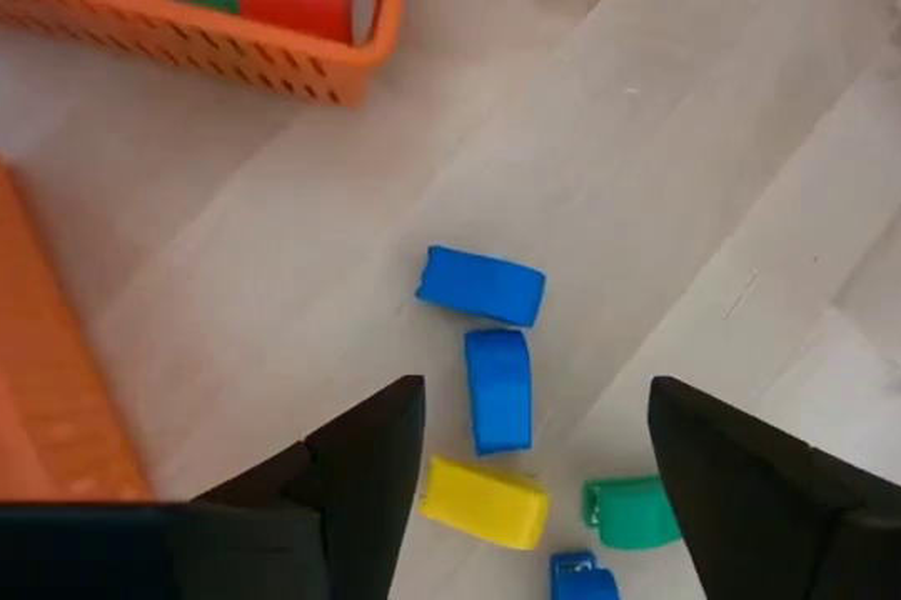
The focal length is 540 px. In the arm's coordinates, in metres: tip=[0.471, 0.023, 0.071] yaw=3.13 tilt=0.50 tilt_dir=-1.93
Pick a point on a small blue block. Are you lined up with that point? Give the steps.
Small blue block: at (483, 285)
Spot straight below the gripper: (485, 390)
Gap right in the picture ≈ -0.001 m
Gap up in the picture ≈ 0.032 m
Picture right, in the arm's axes = (cos(yaw), sin(yaw)) = (cos(3.13), sin(3.13)) = (-1.000, 0.012)
Picture up, in the arm's axes = (-sin(yaw), cos(yaw)) = (-0.012, -1.000)
Move = gap right · picture right + gap up · picture up = -0.001 · (-1.000, 0.012) + 0.032 · (-0.012, -1.000) = (0.001, -0.032) m
New position = tip + move = (0.471, 0.023) + (0.001, -0.032) = (0.472, -0.009) m
Distance to move = √(0.001² + (-0.032)²) = 0.032 m
Lined up (within 0.02 m)? 0.032 ≥ 0.02, so no
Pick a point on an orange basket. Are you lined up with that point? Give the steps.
Orange basket: at (271, 50)
Spot straight below the gripper: (485, 390)
Gap right in the picture ≈ -0.060 m
Gap up in the picture ≈ 0.086 m
Picture right, in the arm's axes = (cos(yaw), sin(yaw)) = (cos(3.13), sin(3.13)) = (-1.000, 0.012)
Picture up, in the arm's axes = (-sin(yaw), cos(yaw)) = (-0.012, -1.000)
Move = gap right · picture right + gap up · picture up = -0.060 · (-1.000, 0.012) + 0.086 · (-0.012, -1.000) = (0.059, -0.087) m
New position = tip + move = (0.471, 0.023) + (0.059, -0.087) = (0.530, -0.064) m
Distance to move = √(0.059² + (-0.087)²) = 0.105 m
Lined up (within 0.02 m)? 0.105 ≥ 0.02, so no
